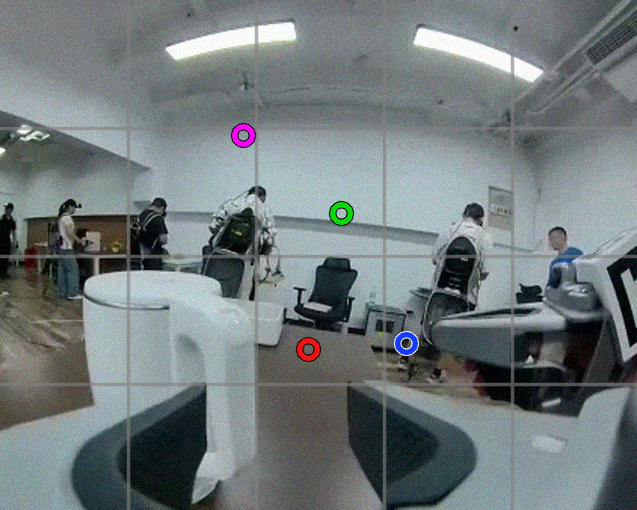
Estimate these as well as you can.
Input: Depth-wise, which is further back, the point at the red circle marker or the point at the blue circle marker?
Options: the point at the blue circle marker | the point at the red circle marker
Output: the point at the blue circle marker
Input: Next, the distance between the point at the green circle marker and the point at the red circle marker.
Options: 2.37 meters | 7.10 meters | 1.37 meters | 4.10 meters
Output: 2.37 meters
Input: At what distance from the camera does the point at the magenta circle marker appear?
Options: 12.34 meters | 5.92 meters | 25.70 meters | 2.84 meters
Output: 2.84 meters
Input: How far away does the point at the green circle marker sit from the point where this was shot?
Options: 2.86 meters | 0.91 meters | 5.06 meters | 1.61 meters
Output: 2.86 meters
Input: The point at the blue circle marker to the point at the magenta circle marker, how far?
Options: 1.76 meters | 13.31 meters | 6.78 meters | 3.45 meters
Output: 3.45 meters
